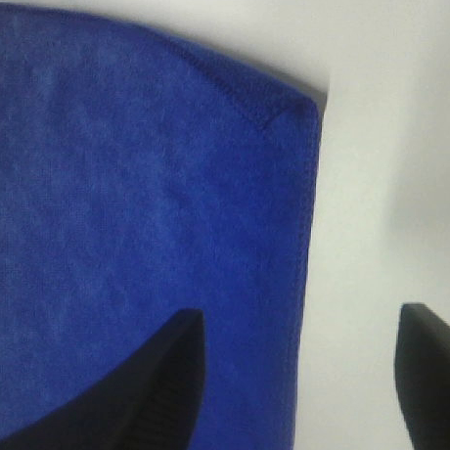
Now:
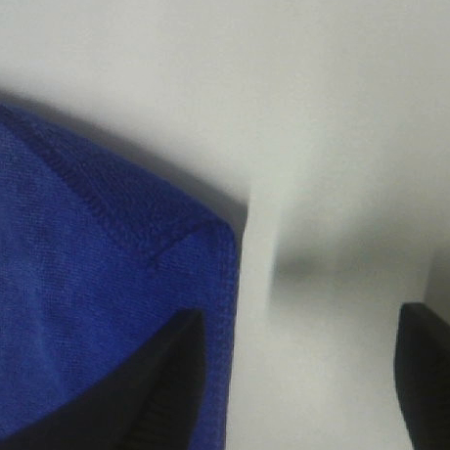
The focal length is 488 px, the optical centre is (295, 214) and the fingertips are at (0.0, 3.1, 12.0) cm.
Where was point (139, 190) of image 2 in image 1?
[254, 76]
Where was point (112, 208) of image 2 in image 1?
[237, 88]
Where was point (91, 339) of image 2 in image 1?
[201, 209]
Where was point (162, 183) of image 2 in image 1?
[263, 73]
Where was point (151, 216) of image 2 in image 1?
[265, 92]
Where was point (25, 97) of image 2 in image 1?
[150, 19]
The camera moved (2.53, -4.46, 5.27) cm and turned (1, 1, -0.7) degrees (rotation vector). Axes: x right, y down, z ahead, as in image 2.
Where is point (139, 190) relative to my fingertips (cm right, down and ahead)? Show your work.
In image 1: (254, 76)
Lens distortion: small
Corrected for the turn = (254, 76) rotated by (-1, -1, 0.7) degrees = (247, 84)
Parallax in x = 247 - 139 = 108 px
Pixels from centre = 247 - 295 = -48 px
Depth = (focal length * move right - pixels from centre * move ahead) / parallax = (488 * 2.53 - (-48) * 5.27) / 108 = (1234.64 - (-252.96)) / 108 = 1487.6 / 108 = 13.8 cm
Right of the camera = (x - centre x) * depth / focal length = (139 - 295) * 13.8 / 488 = -4.4 cm
Down from the camera = (y - centre y) * depth / focal length = (190 - 214) * 13.8 / 488 = -0.7 cm
Offset = (right, down, depth) - fingertips = (-4.4, -0.7, 13.8) - (0.0, 3.1, 12.0) = (-4.4, -3.8, 1.8) cm
Between the fingers? no
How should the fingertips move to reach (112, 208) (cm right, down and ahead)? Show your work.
In image 1: (237, 88)
Lens distortion: small
Corrected for the turn = (237, 88) rotated by (-1, -1, 0.7) degrees = (230, 96)
Parallax in x = 230 - 112 = 118 px
Pixels from centre = 230 - 295 = -65 px
Depth = (focal length * move right - pixels from centre * move ahead) / parallax = (488 * 2.53 - (-65) * 5.27) / 118 = (1234.64 - (-342.55)) / 118 = 1577.19 / 118 = 13.4 cm
Right of the camera = (x - centre x) * depth / focal length = (112 - 295) * 13.4 / 488 = -5.0 cm
Down from the camera = (y - centre y) * depth / focal length = (208 - 214) * 13.4 / 488 = -0.2 cm
Offset = (right, down, depth) - fingertips = (-5.0, -0.2, 13.4) - (0.0, 3.1, 12.0) = (-5.0, -3.3, 1.4) cm
Between the fingers? no
